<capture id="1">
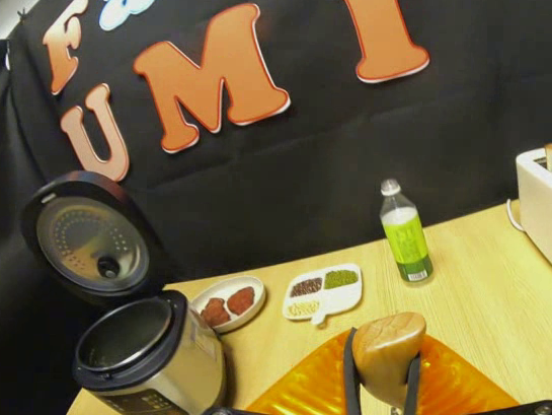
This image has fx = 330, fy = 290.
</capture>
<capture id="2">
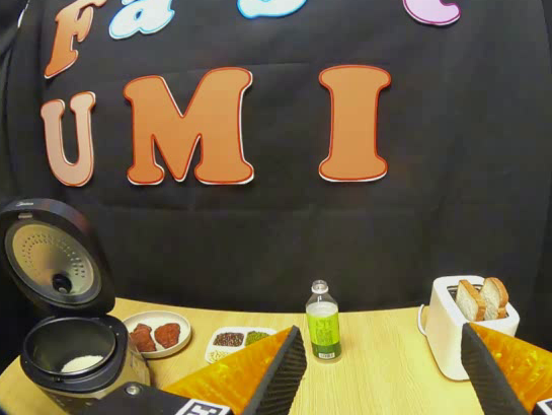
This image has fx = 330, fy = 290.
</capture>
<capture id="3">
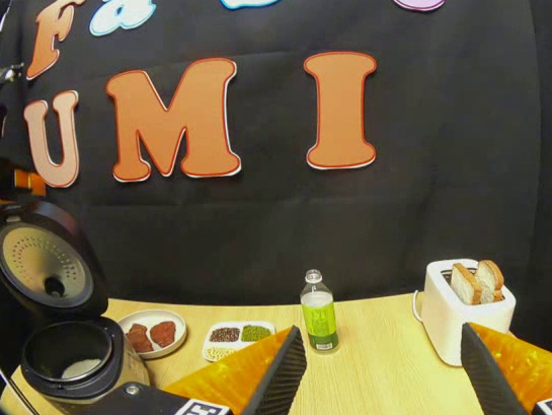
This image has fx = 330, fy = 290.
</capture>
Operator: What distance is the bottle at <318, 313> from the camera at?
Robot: About 55.3 cm
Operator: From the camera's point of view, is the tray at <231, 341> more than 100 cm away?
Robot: Nope
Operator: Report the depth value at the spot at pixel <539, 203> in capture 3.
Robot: About 64.7 cm
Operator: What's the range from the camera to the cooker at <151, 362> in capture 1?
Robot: About 33.2 cm
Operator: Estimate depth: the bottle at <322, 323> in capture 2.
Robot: About 55.1 cm
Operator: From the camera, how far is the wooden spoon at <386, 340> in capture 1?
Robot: About 10.1 cm
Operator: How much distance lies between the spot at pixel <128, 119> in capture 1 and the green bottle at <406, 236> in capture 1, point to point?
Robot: About 78.1 cm
